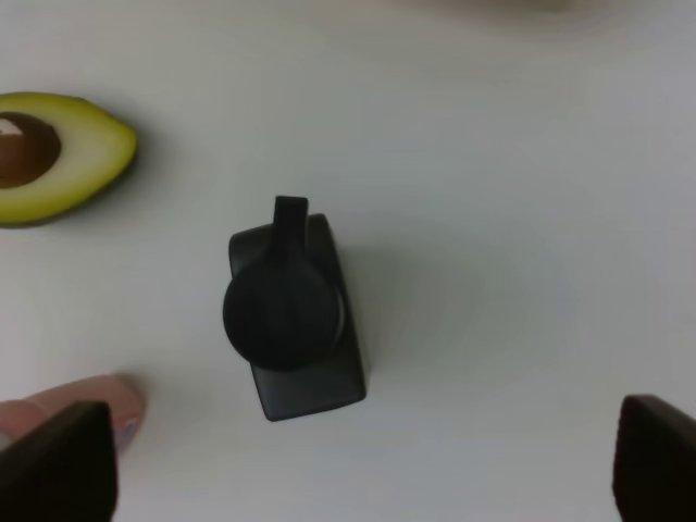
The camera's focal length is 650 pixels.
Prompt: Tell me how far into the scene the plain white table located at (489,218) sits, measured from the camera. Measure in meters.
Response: From the lens, the plain white table located at (489,218) is about 0.308 m away.

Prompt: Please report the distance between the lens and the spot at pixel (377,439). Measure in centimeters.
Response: Along the camera's viewing axis, the spot at pixel (377,439) is 29.9 cm out.

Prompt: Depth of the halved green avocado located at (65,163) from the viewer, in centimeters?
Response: Relative to the camera, the halved green avocado located at (65,163) sits at a depth of 28.6 cm.

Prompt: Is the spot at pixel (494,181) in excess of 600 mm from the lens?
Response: No

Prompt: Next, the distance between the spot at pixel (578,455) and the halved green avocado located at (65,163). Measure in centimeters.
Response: The halved green avocado located at (65,163) lies at a distance from the spot at pixel (578,455) of about 25.9 cm.

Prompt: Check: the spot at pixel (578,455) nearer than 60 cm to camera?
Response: Yes

